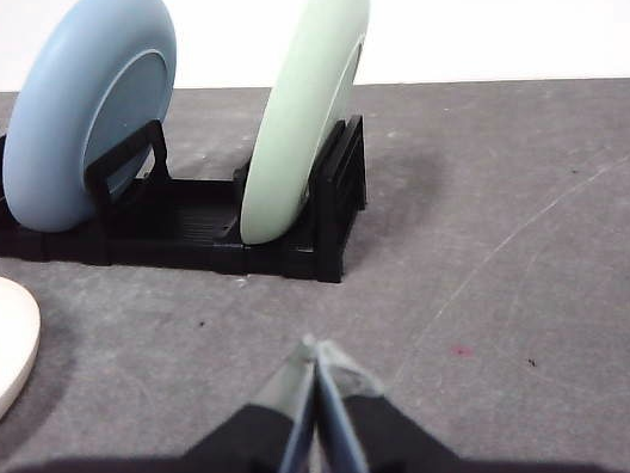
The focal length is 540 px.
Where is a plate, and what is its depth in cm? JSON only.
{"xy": [102, 75], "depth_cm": 33.9}
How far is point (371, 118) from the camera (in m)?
0.64
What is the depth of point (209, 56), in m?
0.80
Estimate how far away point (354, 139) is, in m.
0.40
